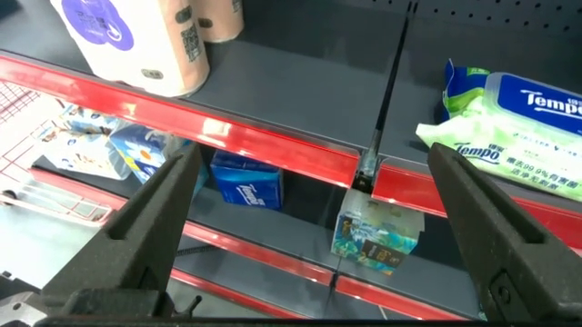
[request] What distance is the spot at (440,44) from the camera at?
1. 43.3 cm
2. 22.1 cm
3. 11.3 cm
[reply] 1.
[request] Can you see whether the spot at (215,32) or the spot at (375,269) is farther from the camera?
1. the spot at (215,32)
2. the spot at (375,269)
[reply] 2.
[request] From the spot at (375,269), how far is the spot at (48,259)?
1. 41.0 cm
2. 189.2 cm
3. 68.2 cm
4. 113.6 cm
[reply] 4.
